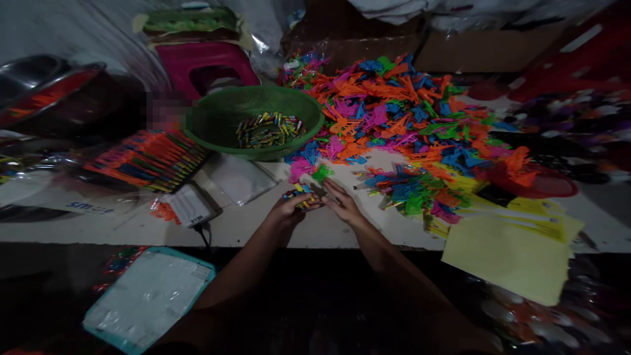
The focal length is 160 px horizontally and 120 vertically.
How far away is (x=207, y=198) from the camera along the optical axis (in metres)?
0.417

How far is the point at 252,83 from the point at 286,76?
13.9 centimetres

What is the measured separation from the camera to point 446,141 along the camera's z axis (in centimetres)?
45.3

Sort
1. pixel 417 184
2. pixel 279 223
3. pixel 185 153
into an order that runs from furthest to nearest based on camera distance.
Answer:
pixel 185 153
pixel 417 184
pixel 279 223

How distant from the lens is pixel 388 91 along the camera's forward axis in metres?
0.393

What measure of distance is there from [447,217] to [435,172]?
0.162m

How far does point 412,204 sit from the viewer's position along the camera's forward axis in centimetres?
37.5

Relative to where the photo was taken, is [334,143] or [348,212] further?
[334,143]

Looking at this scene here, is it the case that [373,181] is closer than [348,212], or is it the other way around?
[348,212]

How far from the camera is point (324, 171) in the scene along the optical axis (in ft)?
1.472

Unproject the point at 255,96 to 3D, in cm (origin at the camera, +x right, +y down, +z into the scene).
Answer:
(-19.8, -40.2, 58.3)

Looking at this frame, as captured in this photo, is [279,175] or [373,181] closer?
[373,181]

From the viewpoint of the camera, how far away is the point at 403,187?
1.211 ft

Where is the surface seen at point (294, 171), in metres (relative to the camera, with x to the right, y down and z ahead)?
(-0.042, -0.026, 0.457)

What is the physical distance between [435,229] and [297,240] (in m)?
0.316

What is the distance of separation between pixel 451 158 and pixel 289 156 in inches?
18.05

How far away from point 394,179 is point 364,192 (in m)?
0.083

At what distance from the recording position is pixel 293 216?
0.339 m

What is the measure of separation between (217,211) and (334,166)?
35.5 cm

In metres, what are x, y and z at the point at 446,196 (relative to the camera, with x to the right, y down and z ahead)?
(0.325, 0.059, 0.366)

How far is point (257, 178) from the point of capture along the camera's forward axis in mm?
443

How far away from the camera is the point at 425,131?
0.407m

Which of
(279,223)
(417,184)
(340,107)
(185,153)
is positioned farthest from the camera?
(340,107)
